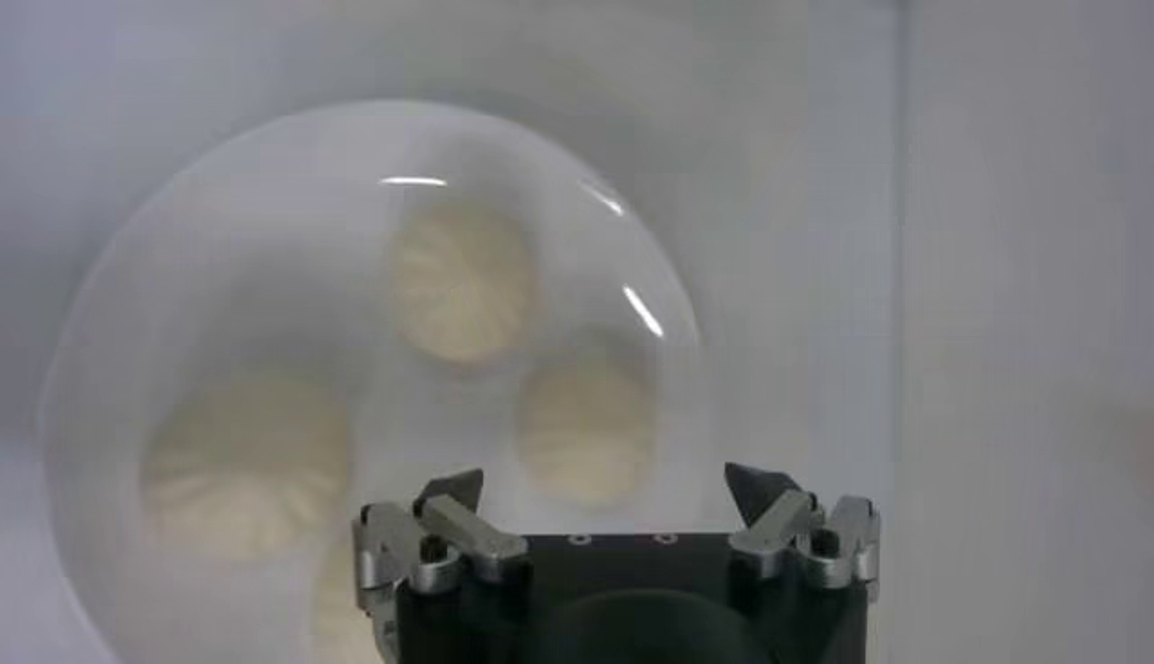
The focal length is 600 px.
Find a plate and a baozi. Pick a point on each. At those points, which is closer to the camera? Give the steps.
Plate: pixel (219, 273), depth ≈ 26.8 cm
Baozi: pixel (464, 280), depth ≈ 31.6 cm
Depths: 26.8 < 31.6
Closer to the camera: plate
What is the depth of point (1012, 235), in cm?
39.5
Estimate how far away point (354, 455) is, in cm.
29.3
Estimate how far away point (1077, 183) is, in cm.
36.4
